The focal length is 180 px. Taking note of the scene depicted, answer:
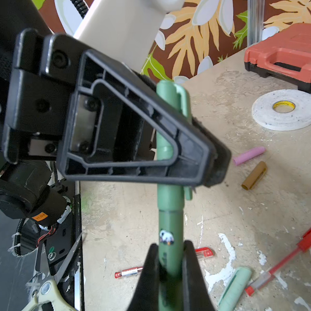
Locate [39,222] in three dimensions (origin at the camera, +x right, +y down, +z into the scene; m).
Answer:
(-0.218, 0.118, 0.350)

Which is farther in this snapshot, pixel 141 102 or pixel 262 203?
pixel 262 203

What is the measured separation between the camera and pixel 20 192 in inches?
11.62

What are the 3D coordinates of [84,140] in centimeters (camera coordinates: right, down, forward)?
(-3.8, -0.8, 9.8)

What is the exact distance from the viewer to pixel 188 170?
0.068 meters

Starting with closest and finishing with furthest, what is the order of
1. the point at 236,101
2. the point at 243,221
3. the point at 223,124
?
the point at 243,221, the point at 223,124, the point at 236,101

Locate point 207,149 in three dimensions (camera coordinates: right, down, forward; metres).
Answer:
(0.019, -0.002, 0.062)

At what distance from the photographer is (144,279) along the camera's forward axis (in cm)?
7.1

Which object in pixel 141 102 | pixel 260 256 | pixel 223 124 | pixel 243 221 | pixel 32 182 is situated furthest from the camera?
pixel 223 124

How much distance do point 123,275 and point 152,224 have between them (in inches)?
3.12

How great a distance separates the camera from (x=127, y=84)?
8.0 cm

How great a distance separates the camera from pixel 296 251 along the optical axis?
0.677 ft

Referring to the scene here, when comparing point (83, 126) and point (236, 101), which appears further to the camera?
point (236, 101)

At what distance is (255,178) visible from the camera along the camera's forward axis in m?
0.278

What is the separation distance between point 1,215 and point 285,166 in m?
0.640

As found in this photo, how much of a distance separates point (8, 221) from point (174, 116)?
539 millimetres

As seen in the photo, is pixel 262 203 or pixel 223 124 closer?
pixel 262 203

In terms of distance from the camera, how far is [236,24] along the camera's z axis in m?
0.598

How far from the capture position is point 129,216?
13.09 inches

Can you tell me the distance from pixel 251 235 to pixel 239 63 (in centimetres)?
50.8

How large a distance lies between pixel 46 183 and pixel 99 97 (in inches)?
12.43

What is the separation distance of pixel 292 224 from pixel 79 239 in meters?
0.342

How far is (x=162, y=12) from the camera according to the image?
0.116 meters
